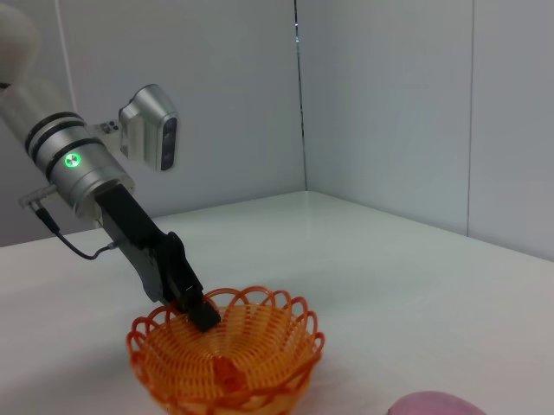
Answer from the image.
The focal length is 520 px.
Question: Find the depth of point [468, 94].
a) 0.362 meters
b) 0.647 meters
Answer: b

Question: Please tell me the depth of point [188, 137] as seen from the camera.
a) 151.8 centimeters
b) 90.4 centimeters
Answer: b

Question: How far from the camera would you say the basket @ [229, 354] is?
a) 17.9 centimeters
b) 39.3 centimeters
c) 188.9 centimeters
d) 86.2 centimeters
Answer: b

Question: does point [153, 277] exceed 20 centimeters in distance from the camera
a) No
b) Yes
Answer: b

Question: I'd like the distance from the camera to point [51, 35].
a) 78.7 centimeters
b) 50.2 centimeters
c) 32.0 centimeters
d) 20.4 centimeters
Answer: a

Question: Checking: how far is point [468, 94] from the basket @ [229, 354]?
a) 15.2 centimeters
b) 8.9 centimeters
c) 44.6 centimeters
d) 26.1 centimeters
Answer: c

